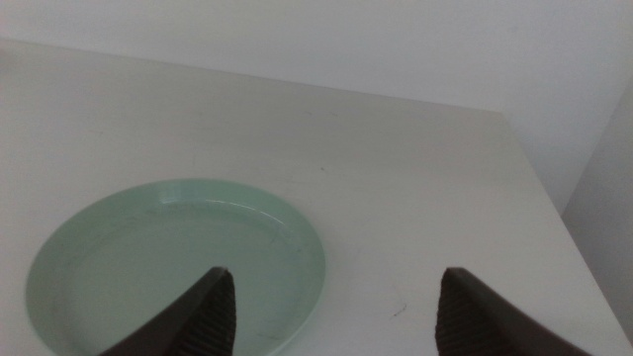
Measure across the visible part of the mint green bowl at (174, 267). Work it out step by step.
True span: about 19.1 cm
Opposite edges: (31, 267), (324, 267)
Span in pixels = 324 - 31 = 293 px
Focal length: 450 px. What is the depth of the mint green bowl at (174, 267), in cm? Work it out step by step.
Distance from the camera = focal length * true span / span in pixels = 450 * 19.1 / 293 = 29.3 cm
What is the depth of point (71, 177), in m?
0.390
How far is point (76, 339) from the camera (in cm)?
26.1
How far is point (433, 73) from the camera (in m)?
0.613
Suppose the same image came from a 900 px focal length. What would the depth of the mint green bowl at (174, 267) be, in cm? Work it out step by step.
Distance from the camera = focal length * true span / span in pixels = 900 * 19.1 / 293 = 58.7 cm
